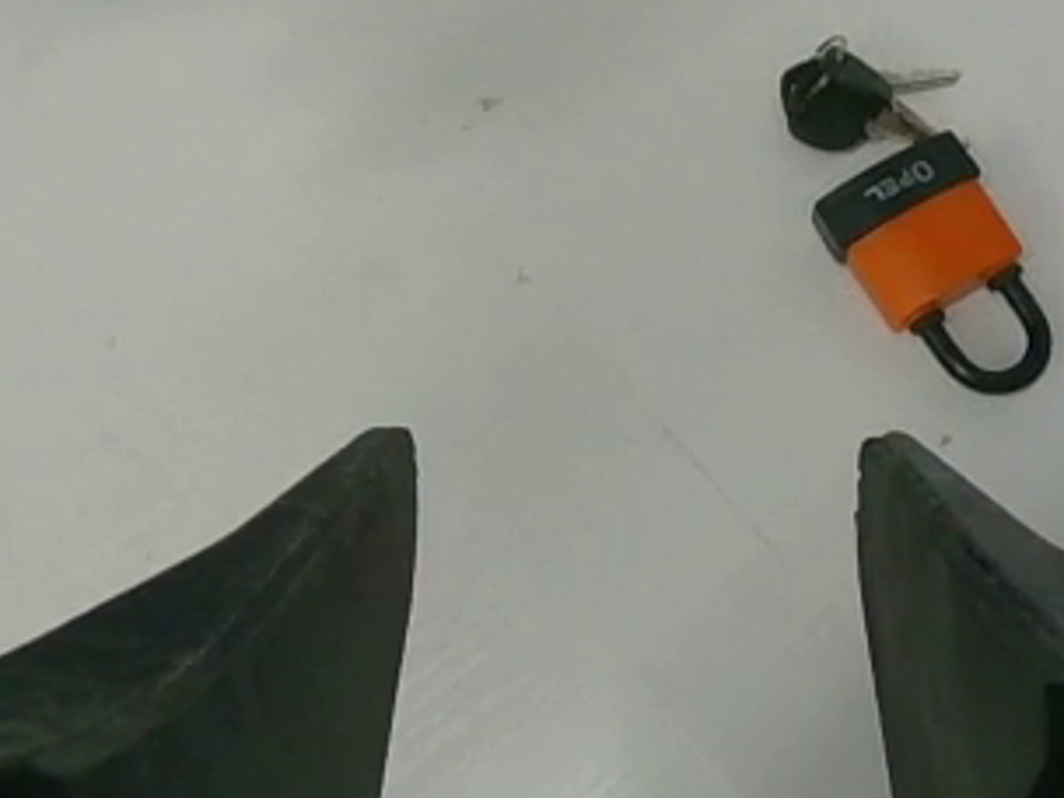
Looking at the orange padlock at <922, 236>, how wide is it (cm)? My estimate is 4.2 cm.
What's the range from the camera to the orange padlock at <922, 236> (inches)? Roughly 14.7 in.
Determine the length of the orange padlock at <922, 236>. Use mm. 71 mm end to end.
